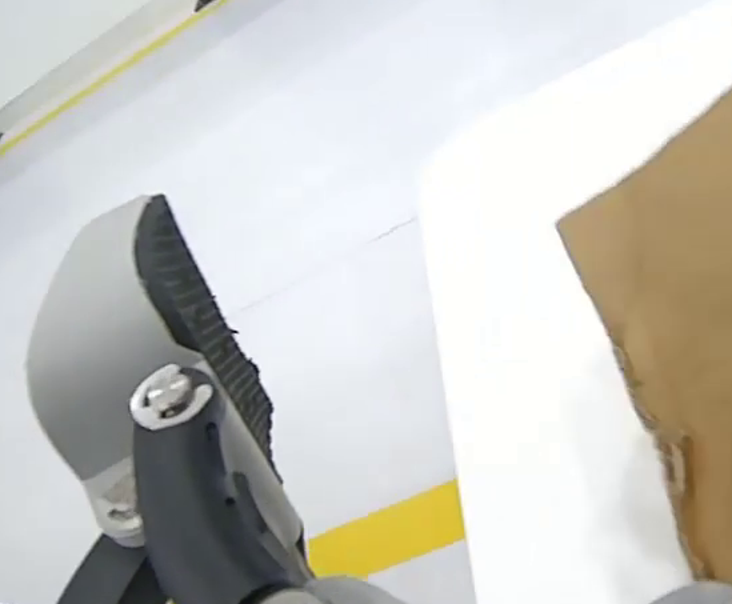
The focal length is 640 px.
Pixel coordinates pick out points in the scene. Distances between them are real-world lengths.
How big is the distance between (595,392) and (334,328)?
3.792 feet

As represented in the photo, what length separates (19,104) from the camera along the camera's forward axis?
332.1cm

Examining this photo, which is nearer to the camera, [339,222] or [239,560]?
[239,560]

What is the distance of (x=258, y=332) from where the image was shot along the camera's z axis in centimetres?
158.0

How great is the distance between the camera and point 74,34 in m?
3.06

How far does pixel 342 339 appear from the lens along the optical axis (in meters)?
1.41

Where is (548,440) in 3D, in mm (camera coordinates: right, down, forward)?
(86, 67, 303)

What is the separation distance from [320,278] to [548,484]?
1.27 meters

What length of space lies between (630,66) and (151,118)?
2.40 m

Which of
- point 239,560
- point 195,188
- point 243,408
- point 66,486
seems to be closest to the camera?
point 239,560

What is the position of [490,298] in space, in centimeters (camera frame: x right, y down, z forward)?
(7.0, -0.2, 36.3)

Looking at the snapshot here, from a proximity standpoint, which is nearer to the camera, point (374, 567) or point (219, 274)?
point (374, 567)

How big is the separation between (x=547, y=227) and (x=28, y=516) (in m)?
1.73

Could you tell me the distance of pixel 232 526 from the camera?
0.267 ft

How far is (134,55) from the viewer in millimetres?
2970

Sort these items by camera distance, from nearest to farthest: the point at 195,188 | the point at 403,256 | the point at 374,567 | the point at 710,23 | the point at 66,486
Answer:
the point at 710,23, the point at 374,567, the point at 403,256, the point at 66,486, the point at 195,188

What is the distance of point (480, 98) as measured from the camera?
1.51m

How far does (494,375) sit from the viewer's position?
33.9 cm

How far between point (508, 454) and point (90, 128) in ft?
9.35

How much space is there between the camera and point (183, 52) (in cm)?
266.3

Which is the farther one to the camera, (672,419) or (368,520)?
(368,520)

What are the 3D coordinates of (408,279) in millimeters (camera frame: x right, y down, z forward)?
(90, -47, 1378)

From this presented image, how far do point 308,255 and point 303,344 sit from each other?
0.794ft
